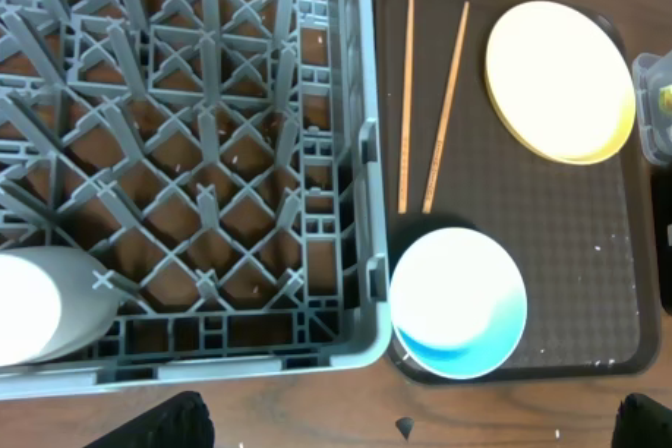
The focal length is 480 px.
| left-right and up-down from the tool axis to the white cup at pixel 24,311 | 0.194 metres left and 0.060 metres down. |
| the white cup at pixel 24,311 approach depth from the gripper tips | 0.130 metres. |
